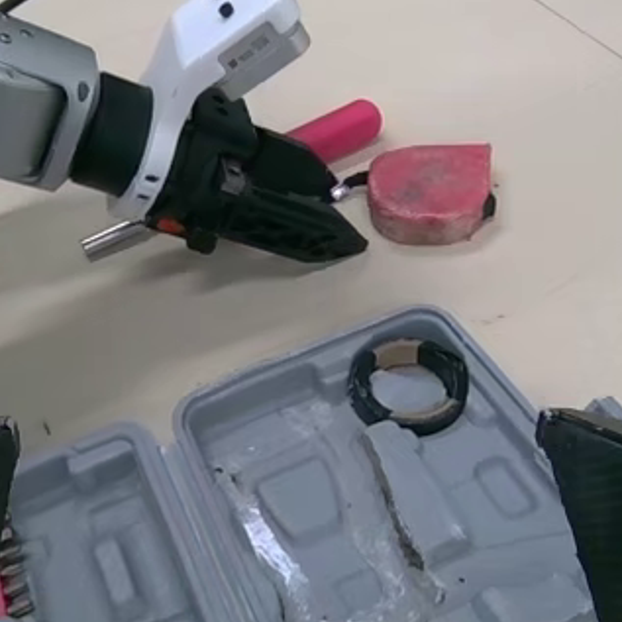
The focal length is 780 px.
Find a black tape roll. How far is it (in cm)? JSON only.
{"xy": [393, 354], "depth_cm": 30.9}
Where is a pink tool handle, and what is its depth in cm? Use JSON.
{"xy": [350, 128], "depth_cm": 40.7}
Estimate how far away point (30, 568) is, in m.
0.280
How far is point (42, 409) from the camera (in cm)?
34.1
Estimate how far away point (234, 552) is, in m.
0.264
